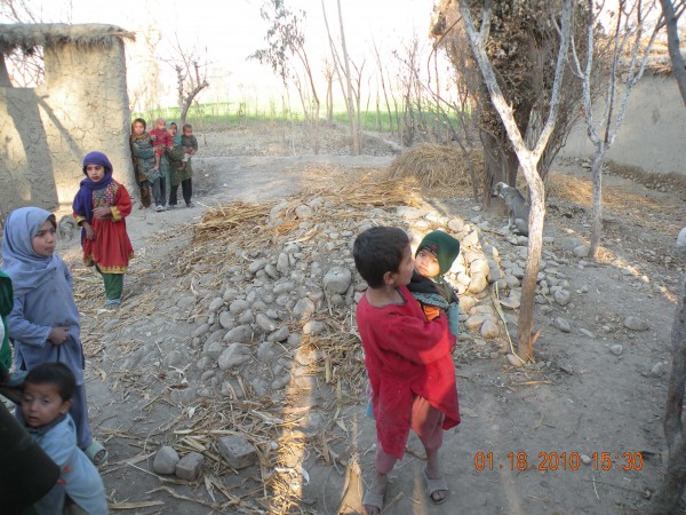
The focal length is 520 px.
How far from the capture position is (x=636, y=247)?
19.2 feet

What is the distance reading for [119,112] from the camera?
315 inches

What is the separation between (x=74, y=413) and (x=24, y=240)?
3.02ft

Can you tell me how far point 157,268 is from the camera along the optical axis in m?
5.75

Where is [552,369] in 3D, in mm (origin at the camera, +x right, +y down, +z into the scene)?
(1384, 735, 3455)

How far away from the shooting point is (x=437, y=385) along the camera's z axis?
220 centimetres

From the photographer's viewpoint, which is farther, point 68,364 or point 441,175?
point 441,175

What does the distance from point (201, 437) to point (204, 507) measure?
518mm

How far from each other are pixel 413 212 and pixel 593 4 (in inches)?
107

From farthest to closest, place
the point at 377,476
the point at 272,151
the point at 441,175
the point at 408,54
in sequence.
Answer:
the point at 272,151 > the point at 408,54 > the point at 441,175 > the point at 377,476

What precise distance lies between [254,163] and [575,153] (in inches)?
296

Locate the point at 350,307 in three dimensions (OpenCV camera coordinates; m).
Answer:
(0.06, 0.39, 4.12)

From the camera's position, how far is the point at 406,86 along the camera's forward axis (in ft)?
47.8

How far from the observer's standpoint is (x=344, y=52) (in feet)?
45.6

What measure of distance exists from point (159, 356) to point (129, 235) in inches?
138

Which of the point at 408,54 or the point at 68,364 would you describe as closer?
the point at 68,364

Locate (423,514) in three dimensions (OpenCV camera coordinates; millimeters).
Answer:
(380, 1209, 2467)

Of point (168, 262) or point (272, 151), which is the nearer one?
point (168, 262)

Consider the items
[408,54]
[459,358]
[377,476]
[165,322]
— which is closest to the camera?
[377,476]

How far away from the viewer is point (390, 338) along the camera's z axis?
2047 millimetres

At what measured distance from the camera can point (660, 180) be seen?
984cm

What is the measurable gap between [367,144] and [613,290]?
13038mm

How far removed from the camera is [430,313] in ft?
7.47
